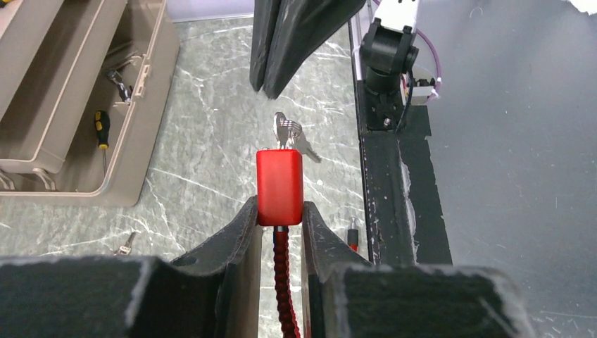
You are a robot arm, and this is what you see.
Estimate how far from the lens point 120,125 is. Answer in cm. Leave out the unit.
61.4
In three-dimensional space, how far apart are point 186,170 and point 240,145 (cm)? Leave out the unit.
11.1
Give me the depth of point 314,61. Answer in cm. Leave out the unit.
64.1
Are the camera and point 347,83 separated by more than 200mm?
yes
